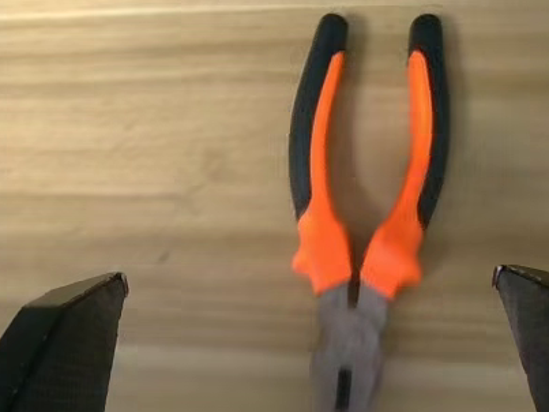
<question>Going by depth from the camera, is the spot at (220, 153) the nearer one relative to the orange-and-black-handled pliers at (393, 253)?
Options: No | Yes</question>
<answer>No</answer>
<question>Which one is more distant from the lens: the spot at (61, 38) or the spot at (86, 322)?
Options: the spot at (86, 322) | the spot at (61, 38)</question>
<answer>the spot at (61, 38)</answer>
<question>how far away is the spot at (282, 240) from the camera in this shot
Options: 20.1 centimeters | 37.3 centimeters</question>
<answer>20.1 centimeters</answer>
<question>How far off is the spot at (40, 216) from the orange-and-black-handled pliers at (393, 253)?
Options: 13.9 centimeters | 6.4 centimeters | 29.9 centimeters | 64.4 centimeters</question>
<answer>13.9 centimeters</answer>
